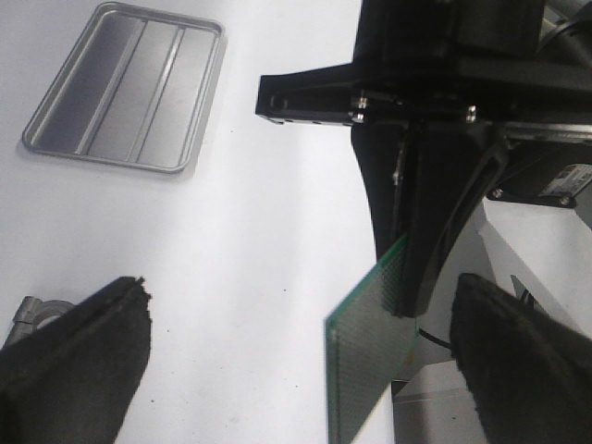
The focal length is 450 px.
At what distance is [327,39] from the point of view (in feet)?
1.89

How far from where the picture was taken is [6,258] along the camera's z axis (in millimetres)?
348

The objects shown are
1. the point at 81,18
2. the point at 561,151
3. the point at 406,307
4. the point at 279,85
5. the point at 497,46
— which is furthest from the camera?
the point at 81,18

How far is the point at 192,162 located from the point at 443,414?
561 millimetres

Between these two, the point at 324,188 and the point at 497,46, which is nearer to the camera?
the point at 497,46

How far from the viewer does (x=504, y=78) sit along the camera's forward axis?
14.4cm

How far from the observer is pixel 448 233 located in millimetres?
160

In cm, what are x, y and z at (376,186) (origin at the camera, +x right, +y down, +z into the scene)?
(3.0, -0.6, 17.4)

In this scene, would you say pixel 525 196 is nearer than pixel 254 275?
No

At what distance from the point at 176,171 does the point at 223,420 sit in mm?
215

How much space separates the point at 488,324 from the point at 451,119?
3.25 inches

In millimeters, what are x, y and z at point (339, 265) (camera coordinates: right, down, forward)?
(37, 55, 388)

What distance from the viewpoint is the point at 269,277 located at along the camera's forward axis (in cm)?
37.2

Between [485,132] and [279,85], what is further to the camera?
[279,85]

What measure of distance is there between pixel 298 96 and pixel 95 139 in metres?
0.30

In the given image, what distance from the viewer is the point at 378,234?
0.18 metres

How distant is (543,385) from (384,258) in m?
0.08

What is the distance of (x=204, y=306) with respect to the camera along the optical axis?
0.35 meters

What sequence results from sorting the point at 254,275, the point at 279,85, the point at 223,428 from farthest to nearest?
1. the point at 254,275
2. the point at 223,428
3. the point at 279,85

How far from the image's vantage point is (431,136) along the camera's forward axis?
153mm

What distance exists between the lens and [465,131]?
0.15m

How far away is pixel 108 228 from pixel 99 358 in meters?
0.32

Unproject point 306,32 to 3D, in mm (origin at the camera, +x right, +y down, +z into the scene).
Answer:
(13, -214, 579)
